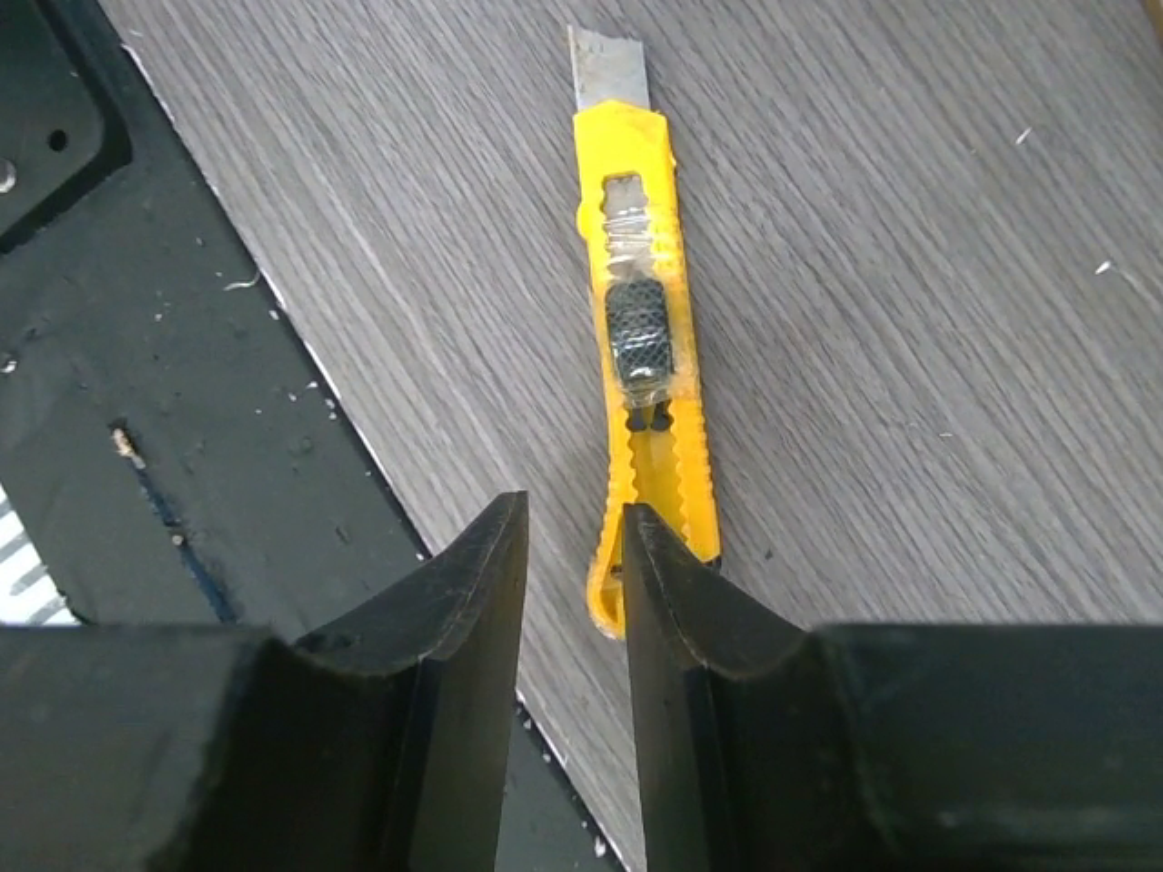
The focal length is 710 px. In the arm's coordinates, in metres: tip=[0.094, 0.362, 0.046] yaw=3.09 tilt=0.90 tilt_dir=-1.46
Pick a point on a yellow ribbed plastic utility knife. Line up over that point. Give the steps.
Yellow ribbed plastic utility knife: pixel (627, 213)
Where the gripper would land: (597, 508)
Offset right in the image ≈ 0.009 m
Offset up in the image ≈ 0.071 m
Image right, in the arm's axes = (cos(yaw), sin(yaw)) = (cos(3.09), sin(3.09)) = (-0.999, 0.052)
Image up, in the arm's axes = (-sin(yaw), cos(yaw)) = (-0.052, -0.999)
Move = offset right × image right + offset up × image up = 0.009 × (-0.999, 0.052) + 0.071 × (-0.052, -0.999) = (-0.013, -0.070) m
New position = tip + move = (0.094, 0.362) + (-0.013, -0.070) = (0.081, 0.292) m
Length of the move = √((-0.013)² + (-0.070)²) = 0.071 m
Lined up before moving (within 0.02 m)? 0.071 ≥ 0.02, so no
